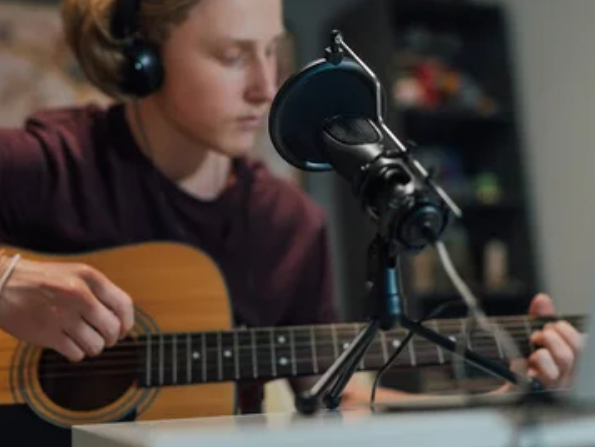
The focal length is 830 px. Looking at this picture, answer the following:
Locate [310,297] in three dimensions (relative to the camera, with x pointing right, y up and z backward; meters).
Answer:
(0.02, -0.12, -1.41)

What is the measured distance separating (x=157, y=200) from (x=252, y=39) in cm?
29

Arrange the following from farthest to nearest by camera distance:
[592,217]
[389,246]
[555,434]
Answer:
[592,217]
[389,246]
[555,434]

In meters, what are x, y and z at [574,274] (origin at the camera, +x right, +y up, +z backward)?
(0.86, -0.16, -2.62)

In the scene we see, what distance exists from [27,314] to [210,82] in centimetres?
46

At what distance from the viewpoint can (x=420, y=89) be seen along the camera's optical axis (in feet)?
8.90

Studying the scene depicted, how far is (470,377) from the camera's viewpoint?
1.84 meters

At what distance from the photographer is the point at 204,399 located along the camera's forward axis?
1054 mm

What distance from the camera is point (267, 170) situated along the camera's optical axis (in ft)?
4.91

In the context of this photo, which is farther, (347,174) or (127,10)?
(127,10)

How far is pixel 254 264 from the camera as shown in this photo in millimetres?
1352

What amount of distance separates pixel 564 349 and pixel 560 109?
1.78 meters

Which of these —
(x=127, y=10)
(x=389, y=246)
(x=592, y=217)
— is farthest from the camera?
(x=592, y=217)

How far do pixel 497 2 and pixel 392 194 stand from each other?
8.23ft

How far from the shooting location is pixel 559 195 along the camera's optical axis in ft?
8.79

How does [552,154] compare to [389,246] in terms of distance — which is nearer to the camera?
[389,246]

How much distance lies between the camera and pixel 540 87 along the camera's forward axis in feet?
9.06

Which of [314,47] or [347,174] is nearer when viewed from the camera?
[347,174]

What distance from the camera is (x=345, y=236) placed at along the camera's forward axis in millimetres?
2684

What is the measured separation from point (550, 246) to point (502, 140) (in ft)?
1.28

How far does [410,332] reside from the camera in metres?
0.72

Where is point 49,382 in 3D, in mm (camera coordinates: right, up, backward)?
(-310, -198, -1043)

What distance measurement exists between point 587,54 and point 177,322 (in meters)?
1.93
